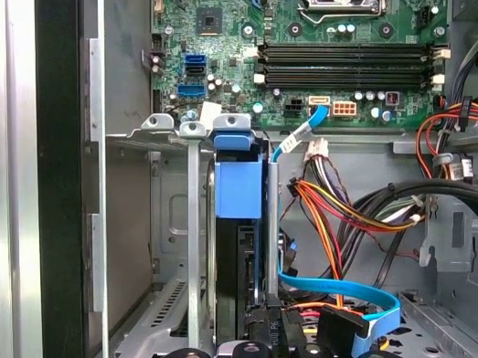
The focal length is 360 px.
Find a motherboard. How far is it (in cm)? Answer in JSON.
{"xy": [270, 41], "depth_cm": 30.5}
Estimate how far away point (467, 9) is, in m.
0.292
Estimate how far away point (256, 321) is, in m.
0.151
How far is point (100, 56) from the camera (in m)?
0.159
